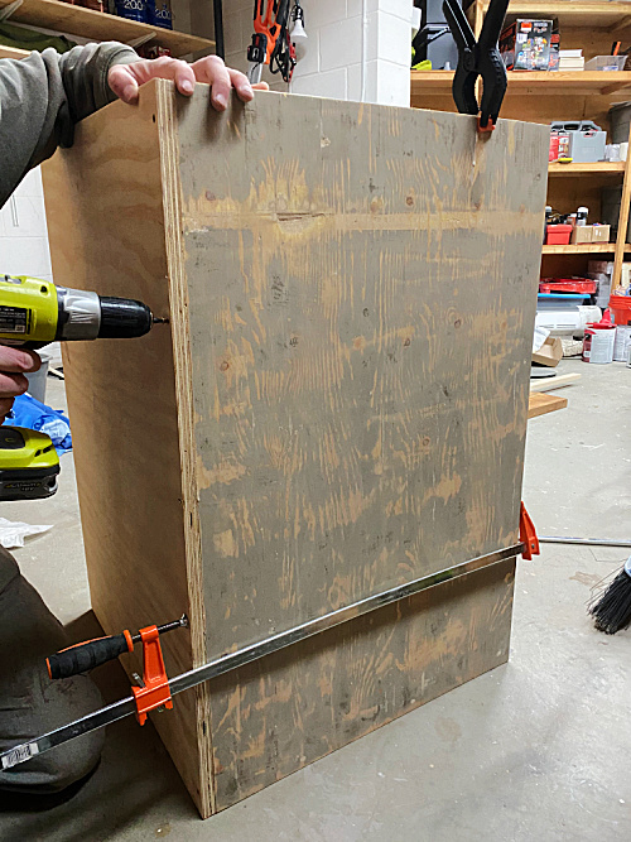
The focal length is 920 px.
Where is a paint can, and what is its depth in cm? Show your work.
Pixel: (600, 341)
Opposite edges: (595, 362), (607, 311)
Size in the image = √((607 - 595)² + (362 - 311)²) = 52 px
Physical size ≈ 17.0 cm
Distance = focal length × physical size / size in the image = 920 × 17.0 / 52 = 300.8 cm
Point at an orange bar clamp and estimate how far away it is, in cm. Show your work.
Pixel: (152, 677)
Opposite edges: (143, 723), (152, 626)
Size in the image = √((152 - 143)² + (723 - 626)²) = 97 px
Physical size ≈ 11.7 cm
Distance = focal length × physical size / size in the image = 920 × 11.7 / 97 = 111.0 cm
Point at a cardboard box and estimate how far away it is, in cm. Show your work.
Pixel: (526, 44)
Opposite edges: (507, 68), (545, 20)
Size in the image = √((545 - 507)² + (68 - 20)²) = 61 px
Physical size ≈ 19.8 cm
Distance = focal length × physical size / size in the image = 920 × 19.8 / 61 = 298.6 cm
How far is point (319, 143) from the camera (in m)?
1.08
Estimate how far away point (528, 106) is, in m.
3.31
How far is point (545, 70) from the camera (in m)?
2.98
